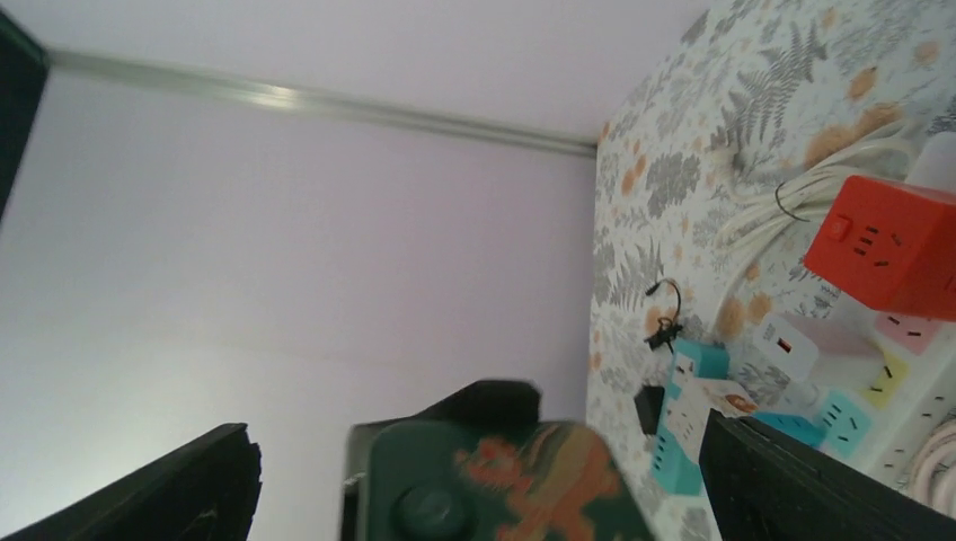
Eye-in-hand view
In this image, the white adapter @ (788, 344) sits on the gripper's right.
In this image, the red socket cube @ (891, 254) sits on the gripper's right.
